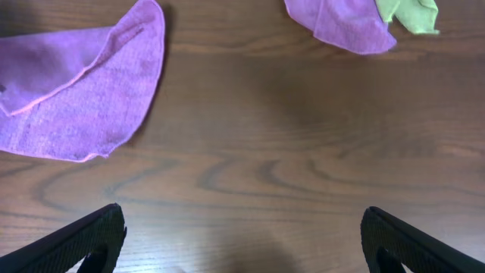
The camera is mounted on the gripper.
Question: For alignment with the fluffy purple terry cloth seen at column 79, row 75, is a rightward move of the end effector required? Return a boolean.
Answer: false

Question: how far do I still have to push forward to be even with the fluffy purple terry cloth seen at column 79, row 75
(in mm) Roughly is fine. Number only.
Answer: 310

